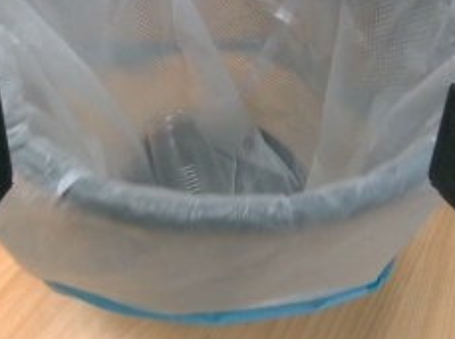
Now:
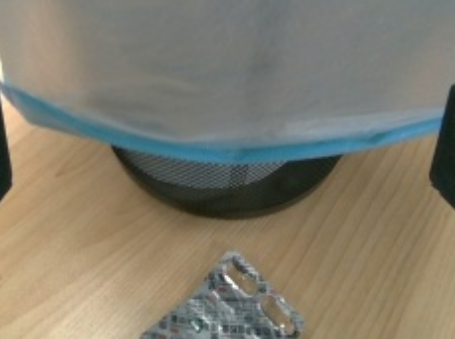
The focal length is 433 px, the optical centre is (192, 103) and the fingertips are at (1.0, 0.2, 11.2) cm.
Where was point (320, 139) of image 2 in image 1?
[275, 305]
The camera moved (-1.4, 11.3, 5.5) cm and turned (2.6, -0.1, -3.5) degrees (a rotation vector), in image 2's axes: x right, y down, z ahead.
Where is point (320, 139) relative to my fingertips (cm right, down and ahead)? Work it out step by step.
Same point in image 1: (275, 305)
Lens distortion: small
Corrected for the turn = (275, 305) rotated by (-2.6, 0.1, 3.5) degrees = (264, 334)
Shift in y = 334 - 139 = 195 px
Pixels from centre = 334 - 103 = 231 px
Depth = (focal length * move down - pixels from centre * move ahead) / shift = (433 * 11.3 - 231 * 5.5) / 195 = (4892.9 - 1270.5) / 195 = 3622.4 / 195 = 18.6 cm
Right of the camera = (x - centre x) * depth / focal length = (320 - 192) * 18.6 / 433 = 5.5 cm
Down from the camera = (y - centre y) * depth / focal length = (139 - 103) * 18.6 / 433 = 1.5 cm
Offset = (right, down, depth) - fingertips = (5.5, 1.5, 18.6) - (1.0, 0.2, 11.2) = (4.5, 1.3, 7.4) cm
Would the fingertips close on that exact spot? no
